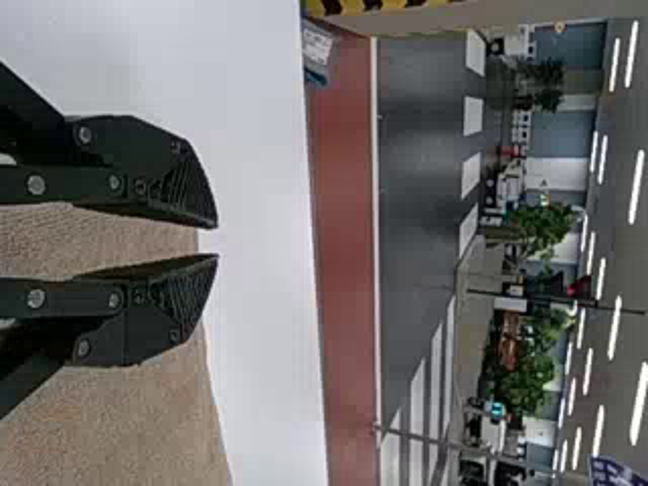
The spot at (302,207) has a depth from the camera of 0.471 m.
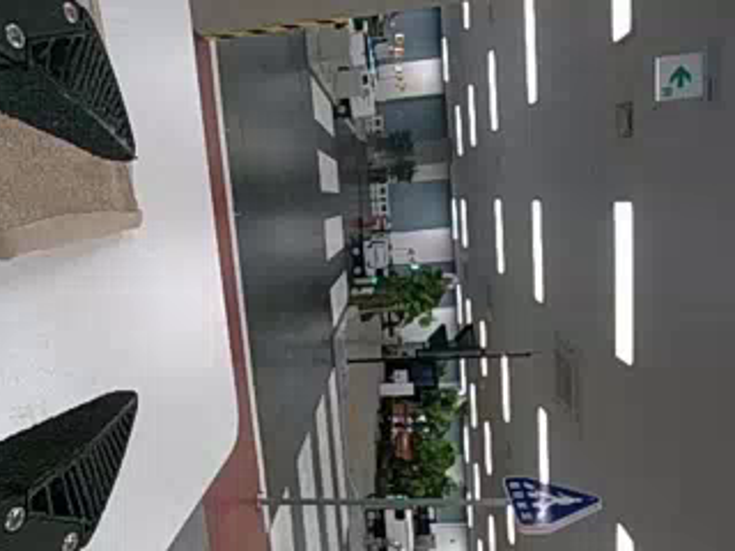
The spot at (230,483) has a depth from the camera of 2.841 m.
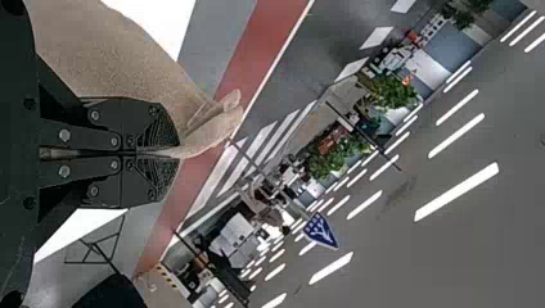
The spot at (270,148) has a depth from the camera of 6.709 m.
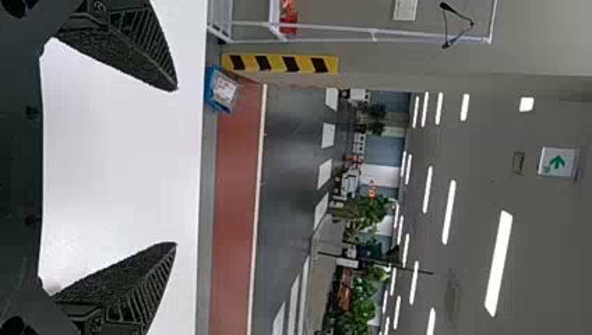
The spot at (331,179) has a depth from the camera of 8.990 m.
